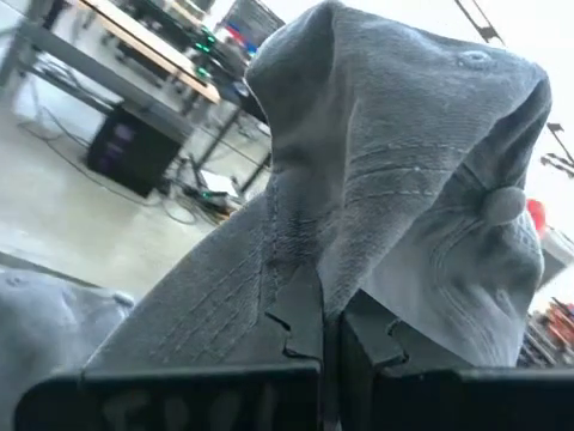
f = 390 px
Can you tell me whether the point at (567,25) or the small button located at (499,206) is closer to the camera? The small button located at (499,206)
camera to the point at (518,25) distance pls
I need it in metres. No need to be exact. 2.9 metres
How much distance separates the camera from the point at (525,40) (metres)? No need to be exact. 2.9 metres
